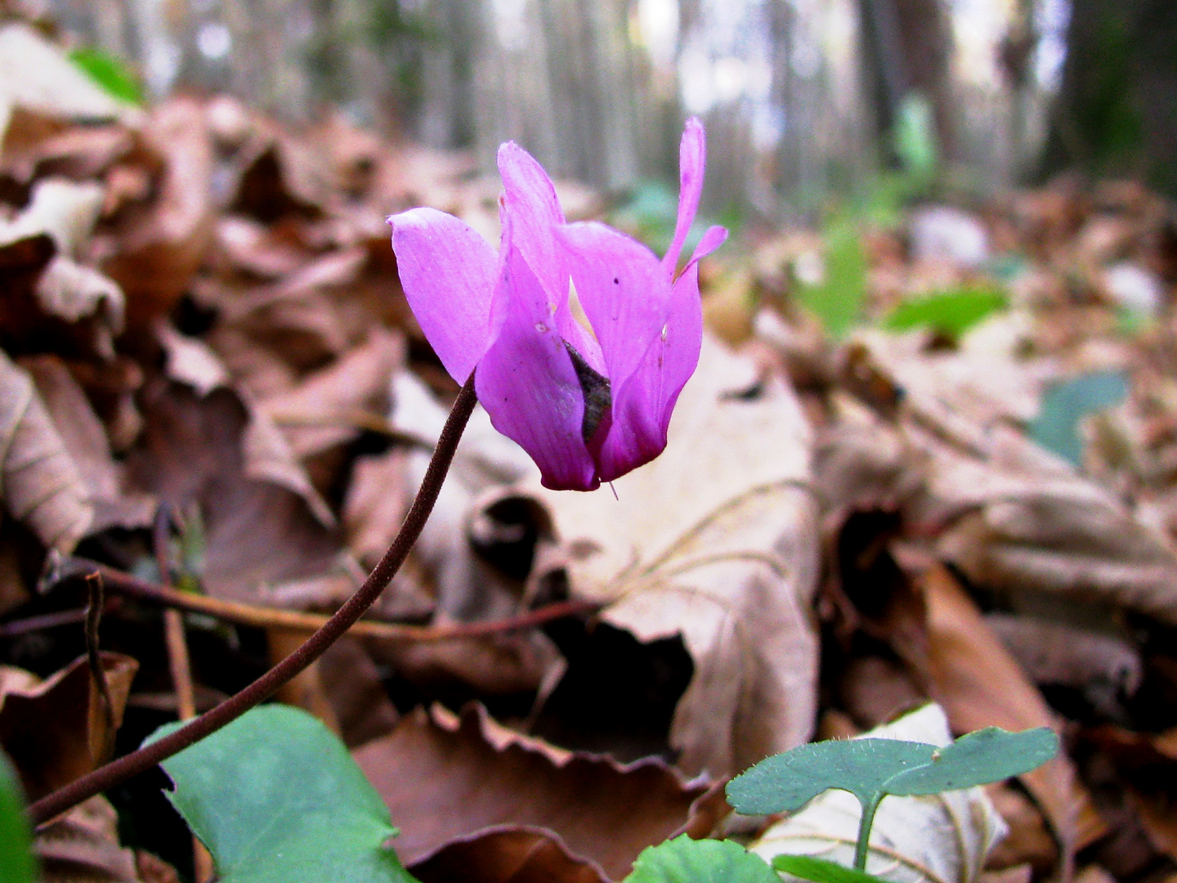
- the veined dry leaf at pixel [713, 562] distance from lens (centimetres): 16.7
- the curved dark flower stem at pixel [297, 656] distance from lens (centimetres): 9.6
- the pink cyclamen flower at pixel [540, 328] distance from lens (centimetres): 9.4
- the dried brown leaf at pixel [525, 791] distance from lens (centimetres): 14.1
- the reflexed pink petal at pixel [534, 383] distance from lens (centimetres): 9.5
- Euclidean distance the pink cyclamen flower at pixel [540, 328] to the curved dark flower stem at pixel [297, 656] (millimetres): 30
